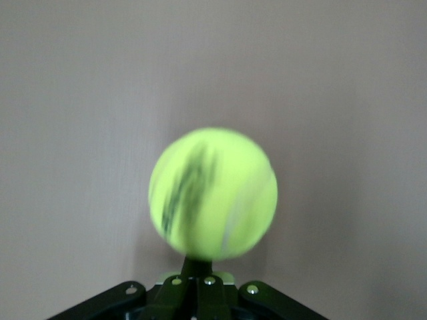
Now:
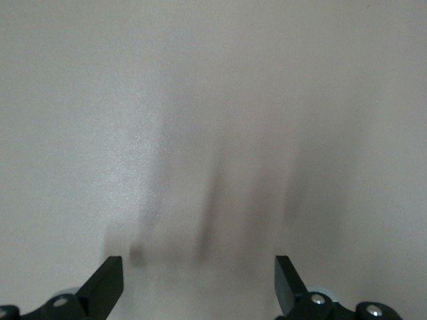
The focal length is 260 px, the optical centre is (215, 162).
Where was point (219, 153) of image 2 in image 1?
[217, 114]
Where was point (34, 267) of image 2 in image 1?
[37, 238]
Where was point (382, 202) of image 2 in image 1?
[390, 155]
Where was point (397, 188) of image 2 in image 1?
[406, 140]
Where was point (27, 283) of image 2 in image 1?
[31, 255]
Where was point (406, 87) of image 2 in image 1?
[410, 33]
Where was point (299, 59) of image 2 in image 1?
[294, 12]
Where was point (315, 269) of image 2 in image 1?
[324, 228]
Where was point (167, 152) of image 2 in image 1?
[164, 115]
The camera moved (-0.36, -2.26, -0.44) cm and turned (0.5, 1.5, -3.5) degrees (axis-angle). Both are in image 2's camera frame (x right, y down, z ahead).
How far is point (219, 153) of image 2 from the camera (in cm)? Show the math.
In image 1: (217, 114)
Lens distortion: small
Corrected for the turn = (217, 114) rotated by (-0.5, -1.5, 3.5) degrees = (213, 116)
Shift in y = 116 - 153 = -37 px
Pixels from centre = 116 - 162 = -46 px
Depth = (focal length · move down - pixels from centre · move ahead) / shift = (260 · (-2.26) - (-46) · (-0.44)) / (-37) = (-587.6 - 20.24) / (-37) = -607.84 / (-37) = 16.4 cm
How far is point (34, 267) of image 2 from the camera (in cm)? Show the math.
In image 1: (37, 238)
Lens distortion: small
Corrected for the turn = (37, 238) rotated by (-0.5, -1.5, 3.5) degrees = (22, 230)
Shift in y = 230 - 267 = -37 px
Pixels from centre = 230 - 162 = 68 px
Depth = (focal length · move down - pixels from centre · move ahead) / shift = (260 · (-2.26) - 68 · (-0.44)) / (-37) = (-587.6 - (-29.92)) / (-37) = -557.68 / (-37) = 15.1 cm
